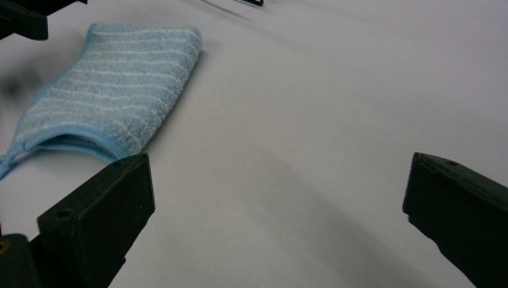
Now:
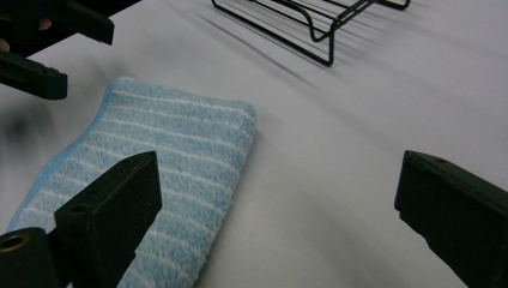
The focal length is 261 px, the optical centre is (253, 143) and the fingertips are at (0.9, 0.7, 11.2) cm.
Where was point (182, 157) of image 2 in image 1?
[145, 64]
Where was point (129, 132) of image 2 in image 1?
[107, 57]
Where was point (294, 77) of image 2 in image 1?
[234, 15]
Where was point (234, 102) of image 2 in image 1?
[183, 26]
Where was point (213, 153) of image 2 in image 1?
[168, 58]
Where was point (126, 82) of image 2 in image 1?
[103, 25]
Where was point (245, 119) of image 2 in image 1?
[191, 36]
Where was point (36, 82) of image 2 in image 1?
[21, 21]
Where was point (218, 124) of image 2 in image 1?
[171, 40]
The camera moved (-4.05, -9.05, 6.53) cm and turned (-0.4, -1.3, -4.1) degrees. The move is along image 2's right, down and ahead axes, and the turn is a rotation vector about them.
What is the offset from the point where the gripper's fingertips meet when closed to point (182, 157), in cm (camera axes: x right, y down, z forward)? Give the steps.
Same point in image 1: (145, 64)
Lens distortion: small
Without the rotation = (145, 64) rotated by (0.4, 1.3, 4.1) degrees = (158, 55)
Parallax in y = 55 - 157 = -102 px
Pixels from centre = 55 - 143 = -88 px
Depth = (focal length * move down - pixels from centre * move ahead) / parallax = (261 * (-9.05) - (-88) * 6.53) / (-102) = (-2362.05 - (-574.64)) / (-102) = -1787.41 / (-102) = 17.5 cm
Right of the camera = (x - centre x) * depth / focal length = (182 - 253) * 17.5 / 261 = -4.8 cm
Down from the camera = (y - centre y) * depth / focal length = (157 - 143) * 17.5 / 261 = 0.9 cm
Offset = (right, down, depth) - fingertips = (-4.8, 0.9, 17.5) - (0.9, 0.7, 11.2) = (-5.7, 0.2, 6.3) cm
Between the fingers? no
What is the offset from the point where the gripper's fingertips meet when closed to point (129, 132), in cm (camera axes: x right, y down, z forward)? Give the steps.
Same point in image 1: (107, 57)
Lens distortion: small
Without the rotation = (107, 57) rotated by (0.4, 1.3, 4.1) degrees = (121, 46)
Parallax in y = 46 - 132 = -86 px
Pixels from centre = 46 - 143 = -97 px
Depth = (focal length * move down - pixels from centre * move ahead) / parallax = (261 * (-9.05) - (-97) * 6.53) / (-86) = (-2362.05 - (-633.41)) / (-86) = -1728.64 / (-86) = 20.1 cm
Right of the camera = (x - centre x) * depth / focal length = (129 - 253) * 20.1 / 261 = -9.5 cm
Down from the camera = (y - centre y) * depth / focal length = (132 - 143) * 20.1 / 261 = -0.8 cm
Offset = (right, down, depth) - fingertips = (-9.5, -0.8, 20.1) - (0.9, 0.7, 11.2) = (-10.4, -1.5, 8.9) cm
Between the fingers? no
